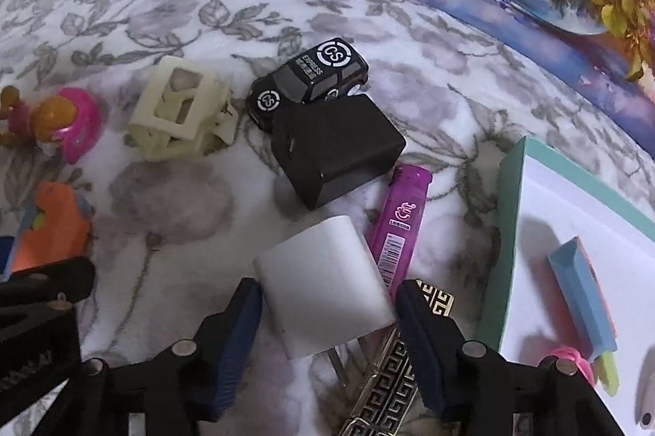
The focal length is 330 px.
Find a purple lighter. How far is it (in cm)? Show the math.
Location: (399, 226)
Edges: (375, 224), (418, 236)
Size in the image = √((418 − 375)² + (236 − 224)²) = 45 px
Actual size ≈ 2.1 cm
Distance from the camera = focal length × actual size ÷ size in the image = 330 × 2.1 ÷ 45 = 15.4 cm
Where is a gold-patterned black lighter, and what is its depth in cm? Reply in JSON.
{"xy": [388, 389], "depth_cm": 10.8}
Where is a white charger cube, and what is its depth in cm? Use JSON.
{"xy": [326, 284], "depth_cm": 10.5}
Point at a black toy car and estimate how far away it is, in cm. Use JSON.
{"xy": [307, 83], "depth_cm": 16.0}
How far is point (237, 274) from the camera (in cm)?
13.5
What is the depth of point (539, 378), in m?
0.062
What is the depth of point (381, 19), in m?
0.252
